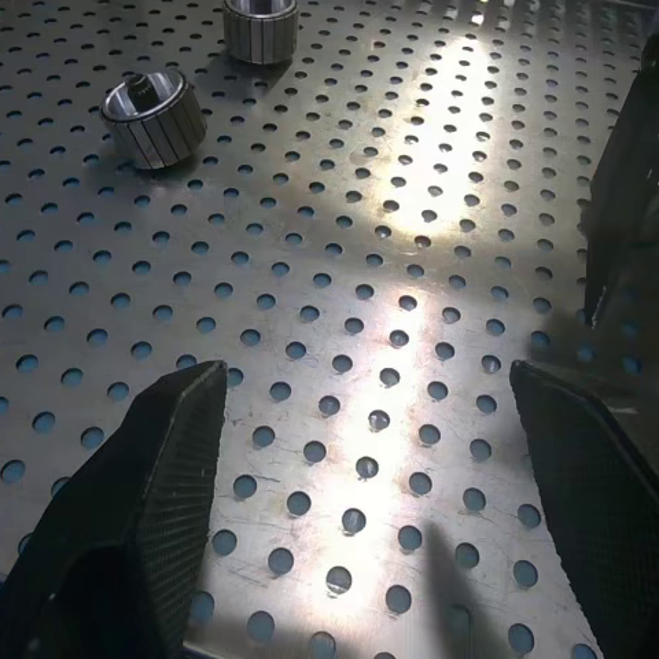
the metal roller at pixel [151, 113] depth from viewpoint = 188 mm.
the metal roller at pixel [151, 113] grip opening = 32 mm.
